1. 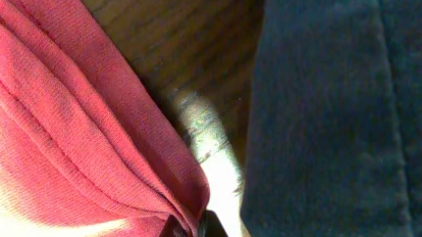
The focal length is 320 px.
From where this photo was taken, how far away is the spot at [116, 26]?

0.087 m

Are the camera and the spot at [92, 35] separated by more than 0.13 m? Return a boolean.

false

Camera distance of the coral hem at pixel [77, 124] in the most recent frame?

0.091 m

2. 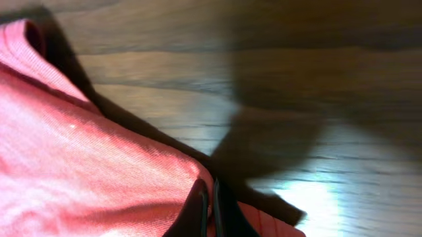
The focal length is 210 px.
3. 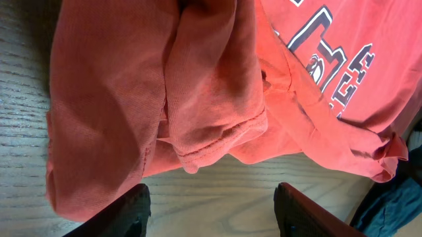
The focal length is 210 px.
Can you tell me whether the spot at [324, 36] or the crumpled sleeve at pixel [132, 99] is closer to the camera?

the crumpled sleeve at pixel [132, 99]

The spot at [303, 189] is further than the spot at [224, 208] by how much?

0.090 m

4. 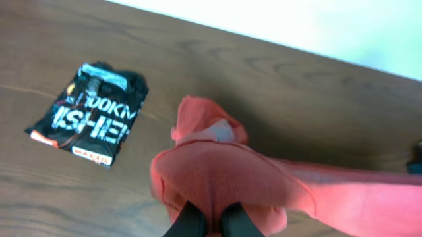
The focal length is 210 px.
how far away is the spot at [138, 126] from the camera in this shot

0.520 m

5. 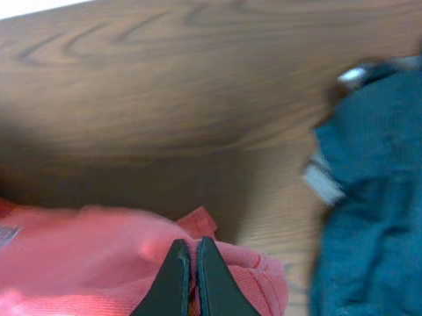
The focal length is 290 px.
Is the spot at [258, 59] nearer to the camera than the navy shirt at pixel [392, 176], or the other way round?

the navy shirt at pixel [392, 176]

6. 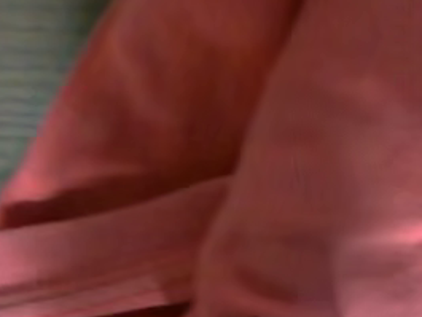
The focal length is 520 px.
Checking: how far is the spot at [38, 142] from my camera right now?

0.110 m

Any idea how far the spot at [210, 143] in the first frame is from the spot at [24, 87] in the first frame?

0.057 m

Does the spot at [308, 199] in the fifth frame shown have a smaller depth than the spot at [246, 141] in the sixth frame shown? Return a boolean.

false

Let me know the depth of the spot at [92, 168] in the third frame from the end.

0.465 m

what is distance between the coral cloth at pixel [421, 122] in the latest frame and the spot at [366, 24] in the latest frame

0.020 m

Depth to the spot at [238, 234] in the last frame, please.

0.098 m

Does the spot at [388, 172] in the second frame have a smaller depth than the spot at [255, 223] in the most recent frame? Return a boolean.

true

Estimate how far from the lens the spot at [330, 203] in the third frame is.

0.423 m

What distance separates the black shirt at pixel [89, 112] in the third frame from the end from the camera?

0.477 m

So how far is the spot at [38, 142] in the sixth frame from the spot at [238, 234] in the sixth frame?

0.045 m

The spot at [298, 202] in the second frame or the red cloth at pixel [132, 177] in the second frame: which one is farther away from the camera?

the red cloth at pixel [132, 177] in the second frame

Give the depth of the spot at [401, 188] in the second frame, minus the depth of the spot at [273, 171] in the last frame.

-0.027 m

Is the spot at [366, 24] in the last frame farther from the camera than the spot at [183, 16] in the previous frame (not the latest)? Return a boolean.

false

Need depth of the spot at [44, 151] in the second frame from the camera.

0.121 m

